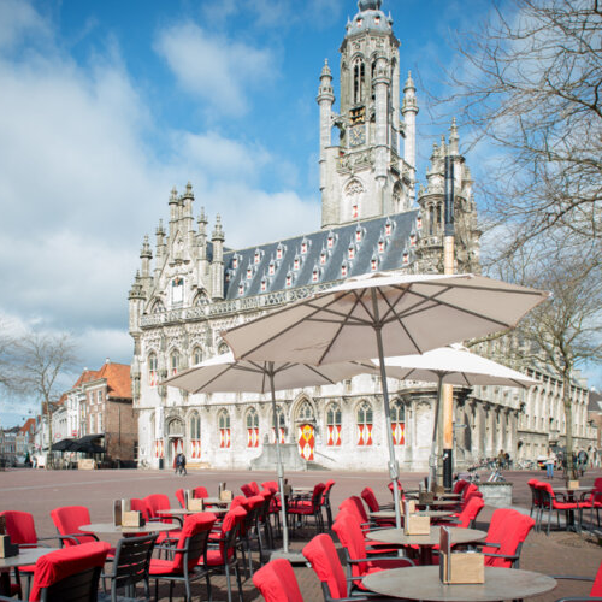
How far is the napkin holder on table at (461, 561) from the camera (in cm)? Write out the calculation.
Edge pixels: (446, 526), (446, 584)
True size ≈ 32.3 cm
Apparent size = 584 - 526 = 58 px
Focal length ≈ 730 px
Distance from the camera = focal length · true size / apparent size = 730 · 32.3 / 58 = 406.5 cm
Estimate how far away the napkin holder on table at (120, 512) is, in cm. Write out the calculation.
Edge pixels: (121, 499), (121, 526)
True size ≈ 26.5 cm
Apparent size = 526 - 499 = 27 px
Distance from the camera = focal length · true size / apparent size = 730 · 26.5 / 27 = 716.5 cm
